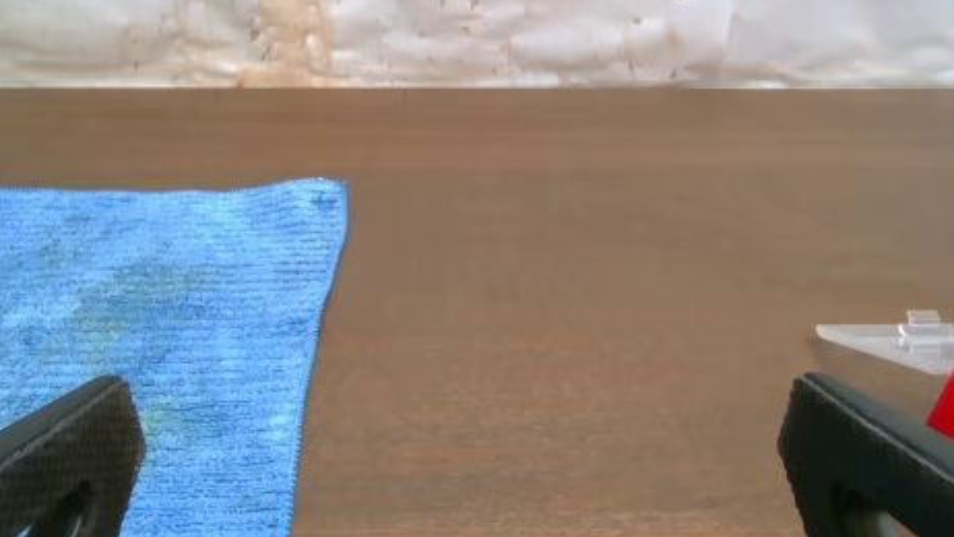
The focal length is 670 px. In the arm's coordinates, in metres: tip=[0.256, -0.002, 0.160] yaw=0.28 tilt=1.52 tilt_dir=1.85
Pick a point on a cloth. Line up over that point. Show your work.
Cloth: at (15, 290)
Spot straight below the gripper: below the picture
Error right in the picture: about -0.247 m
Error up in the picture: about 0.206 m
Picture right, in the arm's axes = (cos(yaw), sin(yaw)) = (cos(0.28), sin(0.28)) = (0.961, 0.276)
Picture up, in the arm's axes = (-sin(yaw), cos(yaw)) = (-0.276, 0.961)
Move = error right * picture right + error up * picture up = -0.247 * (0.961, 0.276) + 0.206 * (-0.276, 0.961) = (-0.294, 0.130) m
Goal = tip + move = (0.256, -0.002) + (-0.294, 0.130) = (-0.038, 0.128) m
Distance to move = sqrt((-0.294)^2 + 0.130^2) = 0.321 m
Lined up before the move (within 0.02 m)? 0.321 >= 0.02, so no
